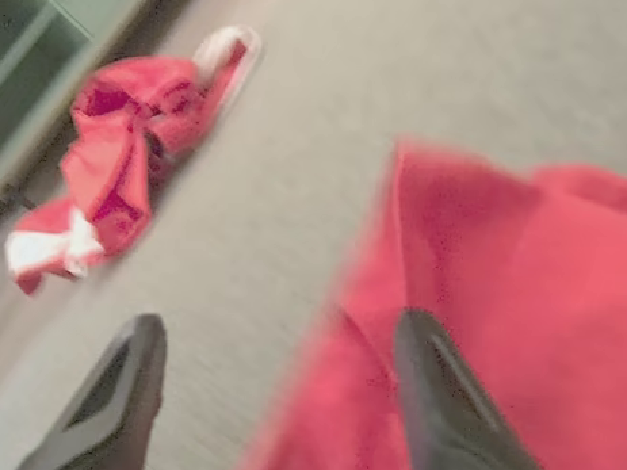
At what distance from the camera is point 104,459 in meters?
0.080

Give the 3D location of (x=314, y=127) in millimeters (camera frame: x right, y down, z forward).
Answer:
(0, -50, 321)

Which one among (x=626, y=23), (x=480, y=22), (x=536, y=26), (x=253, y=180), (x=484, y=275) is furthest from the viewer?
(x=253, y=180)

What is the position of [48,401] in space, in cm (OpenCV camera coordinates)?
(-14.8, 9.3, 35.6)

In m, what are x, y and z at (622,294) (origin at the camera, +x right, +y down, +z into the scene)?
(0.052, 0.010, 0.115)

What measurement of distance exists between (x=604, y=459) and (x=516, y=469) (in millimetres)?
34

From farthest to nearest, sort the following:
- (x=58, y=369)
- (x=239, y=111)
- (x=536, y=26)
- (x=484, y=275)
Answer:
(x=239, y=111)
(x=58, y=369)
(x=536, y=26)
(x=484, y=275)

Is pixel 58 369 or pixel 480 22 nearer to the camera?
pixel 480 22

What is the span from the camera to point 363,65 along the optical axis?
12.94 inches

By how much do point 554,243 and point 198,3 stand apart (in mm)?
2304

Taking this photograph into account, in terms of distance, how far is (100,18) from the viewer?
2.098 meters

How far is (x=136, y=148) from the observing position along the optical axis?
1.347ft

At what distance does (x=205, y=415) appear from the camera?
24.5cm

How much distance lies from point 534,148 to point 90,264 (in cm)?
28.2

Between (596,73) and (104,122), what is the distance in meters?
0.328

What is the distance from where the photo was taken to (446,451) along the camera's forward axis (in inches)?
3.13

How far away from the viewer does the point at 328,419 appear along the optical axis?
0.439 feet

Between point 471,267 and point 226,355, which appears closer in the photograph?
point 471,267

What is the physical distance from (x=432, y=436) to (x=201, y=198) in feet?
0.975

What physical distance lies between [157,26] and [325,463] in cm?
255.3

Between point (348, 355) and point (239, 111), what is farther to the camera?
point (239, 111)

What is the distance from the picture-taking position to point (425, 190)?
5.23 inches

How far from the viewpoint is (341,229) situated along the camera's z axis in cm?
25.4
